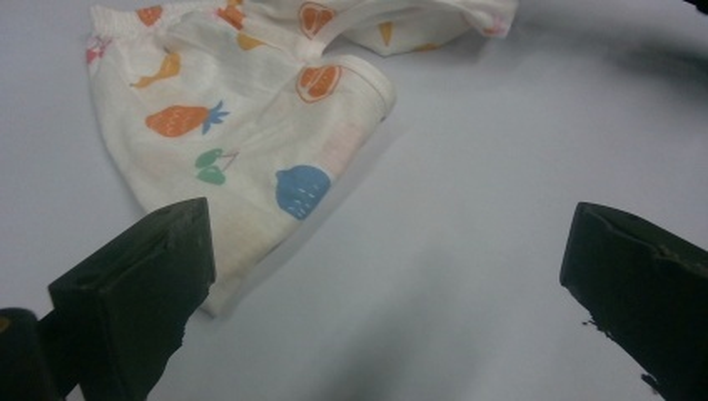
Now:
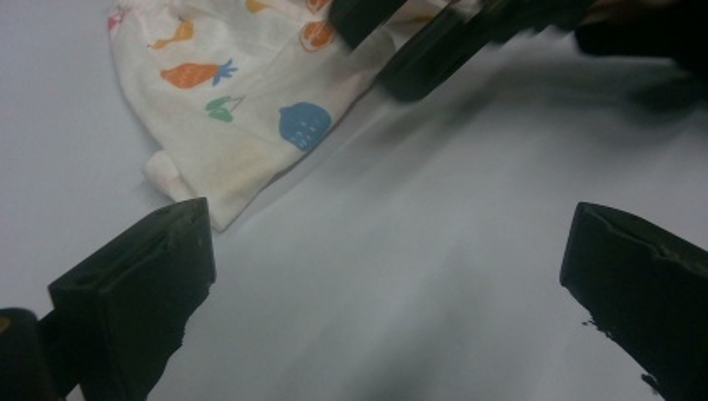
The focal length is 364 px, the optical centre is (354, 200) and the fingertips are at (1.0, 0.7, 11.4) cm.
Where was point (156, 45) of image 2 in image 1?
[139, 84]
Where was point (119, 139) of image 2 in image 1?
[102, 204]
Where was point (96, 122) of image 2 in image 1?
[76, 183]
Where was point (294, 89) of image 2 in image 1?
[291, 146]
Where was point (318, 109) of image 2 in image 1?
[317, 172]
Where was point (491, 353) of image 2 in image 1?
out of view
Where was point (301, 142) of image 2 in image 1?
[299, 212]
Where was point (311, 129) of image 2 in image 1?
[310, 196]
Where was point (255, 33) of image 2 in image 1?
[247, 73]
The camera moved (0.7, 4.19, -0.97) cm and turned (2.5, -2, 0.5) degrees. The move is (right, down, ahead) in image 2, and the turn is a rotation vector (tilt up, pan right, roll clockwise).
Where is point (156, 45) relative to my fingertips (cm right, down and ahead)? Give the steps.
Same point in image 1: (139, 84)
Lens distortion: small
Corrected for the turn = (139, 84) rotated by (-2.5, 2, -0.5) degrees = (157, 105)
Shift in y = 105 - 45 = 60 px
Pixels from centre = 105 - 200 = -95 px
Depth = (focal length · move down - pixels from centre · move ahead) / shift = (364 · 4.19 - (-95) · (-0.97)) / 60 = (1525.16 - 92.15) / 60 = 1433.01 / 60 = 23.9 cm
Right of the camera ≈ -13.1 cm
Down from the camera ≈ -10.3 cm
From the fingertips = (right, down, depth) - fingertips = (-13.1, -10.3, 23.9) - (1.0, 0.7, 11.4) = (-14.1, -11.0, 12.5) cm
Would the fingertips close on that exact spot? no
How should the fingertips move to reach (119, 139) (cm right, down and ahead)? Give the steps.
Same point in image 1: (102, 204)
Lens distortion: small
Corrected for the turn = (102, 204) rotated by (-2.5, 2, -0.5) degrees = (120, 222)
Shift in y = 222 - 139 = 83 px
Pixels from centre = 222 - 200 = 22 px
Depth = (focal length · move down - pixels from centre · move ahead) / shift = (364 · 4.19 - 22 · (-0.97)) / 83 = (1525.16 - (-21.34)) / 83 = 1546.5 / 83 = 18.6 cm
Right of the camera = (x - centre x) · depth / focal length = (119 - 354) · 18.6 / 364 = -12.0 cm
Down from the camera = (y - centre y) · depth / focal length = (139 - 200) · 18.6 / 364 = -3.1 cm
From the fingertips = (right, down, depth) - fingertips = (-12.0, -3.1, 18.6) - (1.0, 0.7, 11.4) = (-13.0, -3.8, 7.2) cm
Would the fingertips close on that exact spot? no
